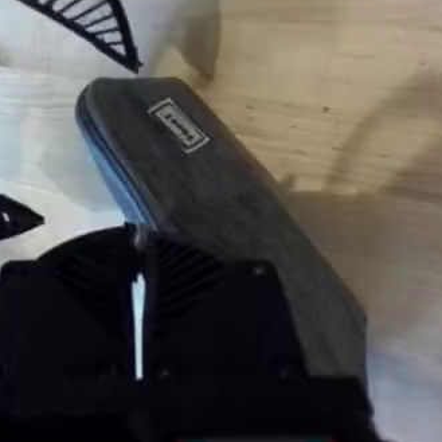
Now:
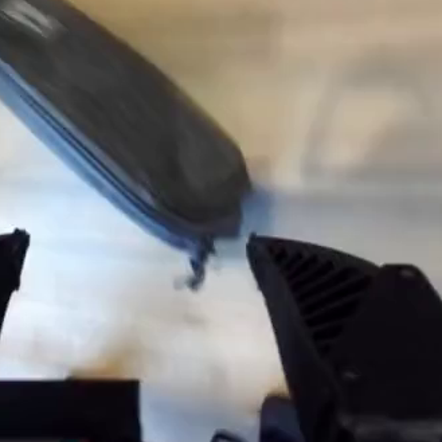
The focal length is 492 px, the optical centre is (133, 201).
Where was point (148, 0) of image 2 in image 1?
[296, 134]
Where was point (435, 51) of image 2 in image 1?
out of view
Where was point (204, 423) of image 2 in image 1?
out of view
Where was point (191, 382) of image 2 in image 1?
out of view
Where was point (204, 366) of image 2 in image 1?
out of view
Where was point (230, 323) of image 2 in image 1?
out of view
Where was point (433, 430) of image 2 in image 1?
on the gripper
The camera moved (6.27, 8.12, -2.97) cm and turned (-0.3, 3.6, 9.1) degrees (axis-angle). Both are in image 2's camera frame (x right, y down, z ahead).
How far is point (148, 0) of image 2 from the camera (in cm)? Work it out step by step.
In image 1: (296, 134)
Lens distortion: small
With the camera's turn undone = (296, 134) rotated by (0.3, -3.6, -9.1) degrees = (250, 110)
Shift in y = 110 − 0 = 110 px
Pixels from centre = 110 − 201 = -91 px
Depth = (focal length × move down − pixels from centre × move ahead) ÷ shift = (492 × 8.12 − (-91) × (-2.97)) ÷ 110 = (3995.04 − 270.27) ÷ 110 = 3724.77 ÷ 110 = 33.9 cm
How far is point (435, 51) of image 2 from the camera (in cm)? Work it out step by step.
In image 1: out of view, so can't triangulate
Depth by eye ≈ 28.1 cm
